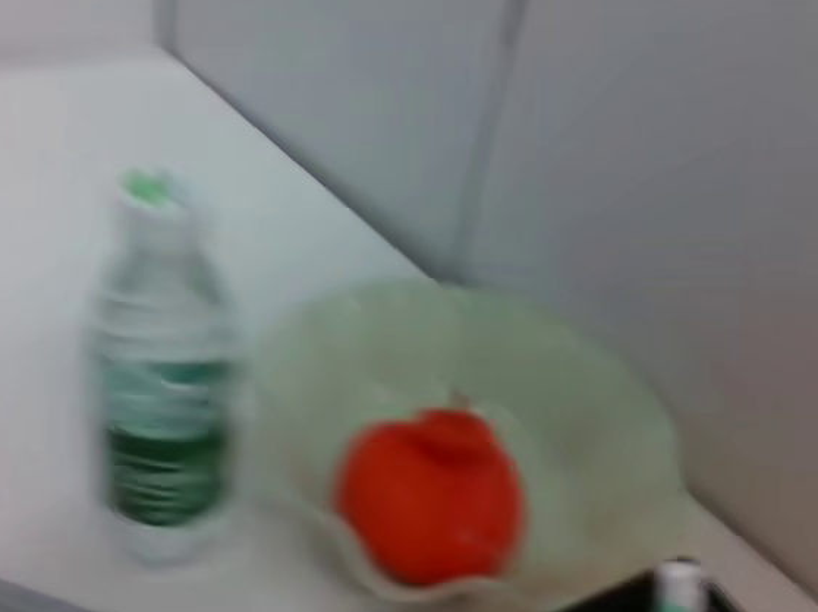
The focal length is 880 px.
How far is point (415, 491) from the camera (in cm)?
39.1
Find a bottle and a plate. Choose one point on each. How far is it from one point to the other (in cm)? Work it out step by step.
Bottle: at (166, 396), depth ≈ 35.0 cm
Plate: at (612, 412), depth ≈ 47.7 cm
Difference in the image plane ≈ 21.3 cm
Depth difference = 47.7 − 35.0 = 12.7 cm
Total distance = √(difference in the image plane² + depth difference²) = √(21.3² + 12.7²) = 24.8 cm
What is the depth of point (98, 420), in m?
0.38
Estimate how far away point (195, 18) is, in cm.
81.1
